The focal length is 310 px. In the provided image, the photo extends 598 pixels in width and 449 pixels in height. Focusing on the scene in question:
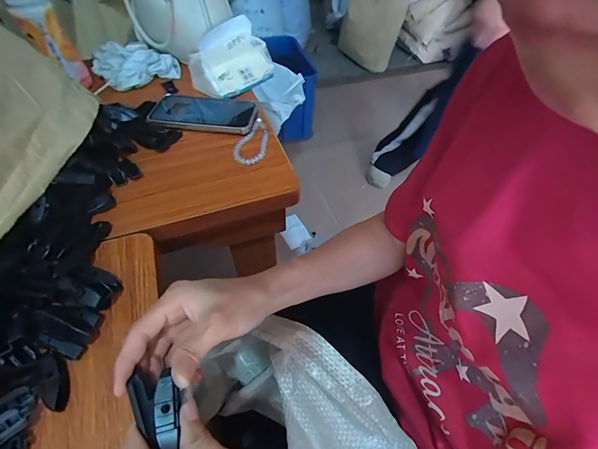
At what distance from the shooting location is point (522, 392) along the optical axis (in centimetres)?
18.0

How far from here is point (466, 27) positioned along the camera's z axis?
1.735 m

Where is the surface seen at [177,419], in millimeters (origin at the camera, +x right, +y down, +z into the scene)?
(-78, 126, 198)

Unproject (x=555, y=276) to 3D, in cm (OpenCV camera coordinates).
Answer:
(13.5, 2.7, 16.1)

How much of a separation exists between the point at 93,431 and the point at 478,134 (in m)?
0.374

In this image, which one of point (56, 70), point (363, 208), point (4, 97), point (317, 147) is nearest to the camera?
point (4, 97)

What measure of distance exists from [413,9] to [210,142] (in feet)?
5.724

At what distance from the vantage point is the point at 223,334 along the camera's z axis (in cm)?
23.4

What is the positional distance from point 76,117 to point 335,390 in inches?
16.85

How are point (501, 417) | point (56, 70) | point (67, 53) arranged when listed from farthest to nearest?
point (67, 53) → point (56, 70) → point (501, 417)

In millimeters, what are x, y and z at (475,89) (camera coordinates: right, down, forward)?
(126, -97, 220)

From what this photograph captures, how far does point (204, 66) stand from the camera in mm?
523

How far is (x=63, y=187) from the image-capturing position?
35.1 centimetres

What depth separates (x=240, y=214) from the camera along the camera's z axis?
42.0 cm

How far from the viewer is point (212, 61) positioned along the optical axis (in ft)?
1.739

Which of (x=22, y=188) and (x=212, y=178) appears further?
(x=212, y=178)

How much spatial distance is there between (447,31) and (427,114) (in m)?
1.156

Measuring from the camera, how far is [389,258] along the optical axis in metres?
0.365

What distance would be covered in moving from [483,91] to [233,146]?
13.88 inches

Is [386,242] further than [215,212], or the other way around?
[215,212]

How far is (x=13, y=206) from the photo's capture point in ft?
0.980

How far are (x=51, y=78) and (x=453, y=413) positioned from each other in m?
0.566

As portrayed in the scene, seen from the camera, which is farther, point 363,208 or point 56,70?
point 363,208
